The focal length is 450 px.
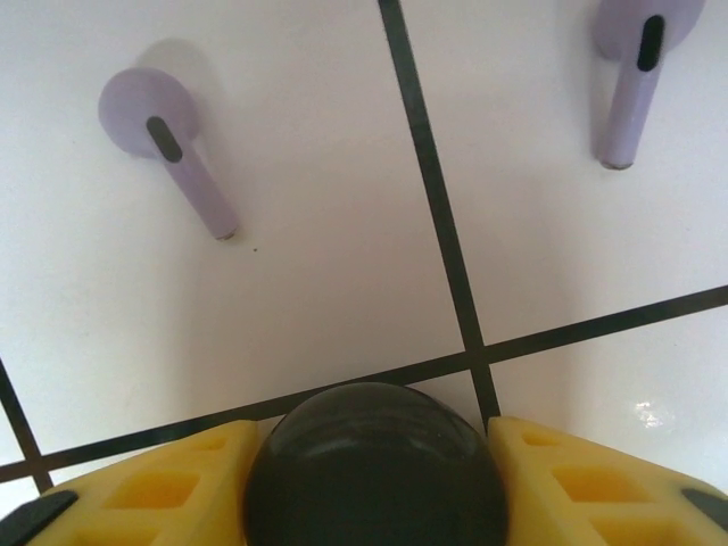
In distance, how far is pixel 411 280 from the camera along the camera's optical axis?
3.53 inches

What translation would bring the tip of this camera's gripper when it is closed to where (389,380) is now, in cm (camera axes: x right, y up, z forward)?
(0.3, 1.3, 0.0)

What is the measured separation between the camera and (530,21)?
3.20 inches

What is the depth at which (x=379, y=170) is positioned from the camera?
8.6 cm

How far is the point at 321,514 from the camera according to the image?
0.076 meters

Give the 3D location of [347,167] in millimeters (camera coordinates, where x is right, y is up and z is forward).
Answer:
(-3, 21, 86)

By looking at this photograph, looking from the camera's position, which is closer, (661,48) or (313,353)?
(661,48)

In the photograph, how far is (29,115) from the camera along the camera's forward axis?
8.7cm

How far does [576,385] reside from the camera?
0.092 metres

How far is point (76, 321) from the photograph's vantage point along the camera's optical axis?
9.3cm

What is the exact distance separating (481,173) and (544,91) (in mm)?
19

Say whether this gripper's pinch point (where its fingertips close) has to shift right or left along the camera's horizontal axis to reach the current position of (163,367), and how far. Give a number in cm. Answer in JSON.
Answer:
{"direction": "left", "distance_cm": 4.4}

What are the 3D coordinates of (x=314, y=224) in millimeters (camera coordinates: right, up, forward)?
(-10, 10, 88)

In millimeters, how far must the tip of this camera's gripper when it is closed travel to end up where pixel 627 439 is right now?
53

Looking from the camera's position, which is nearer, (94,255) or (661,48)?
(661,48)

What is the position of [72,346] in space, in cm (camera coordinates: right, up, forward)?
(-6.2, -1.5, 9.4)

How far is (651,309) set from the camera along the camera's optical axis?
0.089m

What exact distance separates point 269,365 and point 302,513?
1.15 inches

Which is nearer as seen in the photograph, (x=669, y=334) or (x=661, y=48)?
(x=661, y=48)

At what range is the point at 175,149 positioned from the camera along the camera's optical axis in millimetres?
77

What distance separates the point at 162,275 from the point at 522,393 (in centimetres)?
7.8

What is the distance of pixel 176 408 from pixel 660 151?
110 millimetres

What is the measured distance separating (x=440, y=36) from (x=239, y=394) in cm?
8.1

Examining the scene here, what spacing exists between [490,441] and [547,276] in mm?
34
